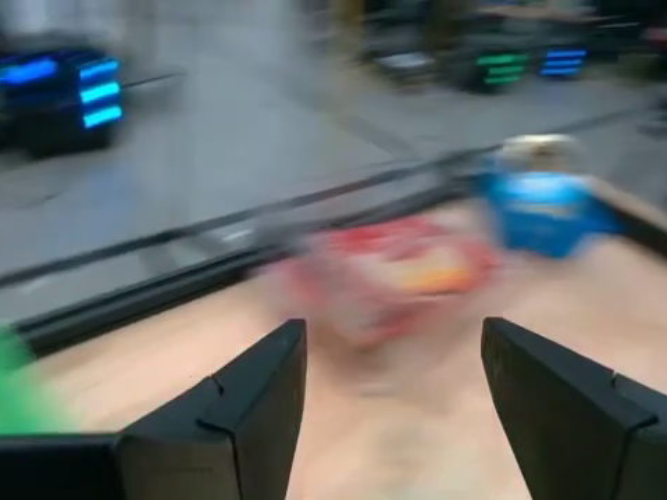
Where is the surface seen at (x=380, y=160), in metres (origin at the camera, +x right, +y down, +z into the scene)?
(0.282, -0.539, 2.704)

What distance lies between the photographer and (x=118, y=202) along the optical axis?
1.852m

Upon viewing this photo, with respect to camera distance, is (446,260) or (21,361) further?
(446,260)

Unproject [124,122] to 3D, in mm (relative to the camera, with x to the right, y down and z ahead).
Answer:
(-1118, -683, 2451)

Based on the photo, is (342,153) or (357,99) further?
(357,99)

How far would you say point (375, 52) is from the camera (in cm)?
430.9

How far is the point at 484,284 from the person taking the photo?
389 millimetres

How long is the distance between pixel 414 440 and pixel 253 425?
25.3 centimetres

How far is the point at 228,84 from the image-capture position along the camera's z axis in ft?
10.750

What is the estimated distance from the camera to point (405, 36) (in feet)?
13.786

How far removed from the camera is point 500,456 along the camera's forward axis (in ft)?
0.959

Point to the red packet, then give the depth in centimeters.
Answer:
(388, 278), 36.1 centimeters

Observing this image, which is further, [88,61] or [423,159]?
[423,159]

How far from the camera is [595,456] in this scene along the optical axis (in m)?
0.063

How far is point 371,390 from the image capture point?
1.039 ft

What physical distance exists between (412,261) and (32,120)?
212.0 cm

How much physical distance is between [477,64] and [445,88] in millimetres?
347

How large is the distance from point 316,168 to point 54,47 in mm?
1256
